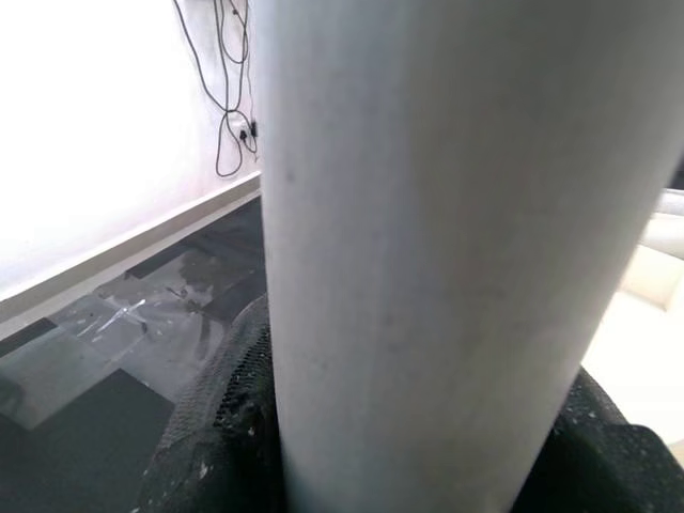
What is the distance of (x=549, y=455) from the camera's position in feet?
0.204

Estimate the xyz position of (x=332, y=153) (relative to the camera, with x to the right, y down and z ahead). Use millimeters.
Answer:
(-1, -10, 44)

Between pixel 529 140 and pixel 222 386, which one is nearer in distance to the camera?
pixel 529 140

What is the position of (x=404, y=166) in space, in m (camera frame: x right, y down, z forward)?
(0.006, -0.009, 0.043)

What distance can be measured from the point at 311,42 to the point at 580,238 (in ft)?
0.114

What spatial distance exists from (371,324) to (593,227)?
0.088 feet

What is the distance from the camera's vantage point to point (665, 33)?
0.126ft

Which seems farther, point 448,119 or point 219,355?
point 219,355

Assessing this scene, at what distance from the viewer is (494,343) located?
2.08 inches

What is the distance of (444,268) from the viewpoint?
47 millimetres

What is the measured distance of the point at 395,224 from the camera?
0.150 ft

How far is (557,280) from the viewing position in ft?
0.162

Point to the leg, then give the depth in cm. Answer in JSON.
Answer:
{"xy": [450, 235], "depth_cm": 4.6}

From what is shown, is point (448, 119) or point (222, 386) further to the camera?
point (222, 386)

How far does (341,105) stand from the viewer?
41 mm

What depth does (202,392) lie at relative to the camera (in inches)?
2.40

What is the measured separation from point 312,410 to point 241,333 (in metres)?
0.022
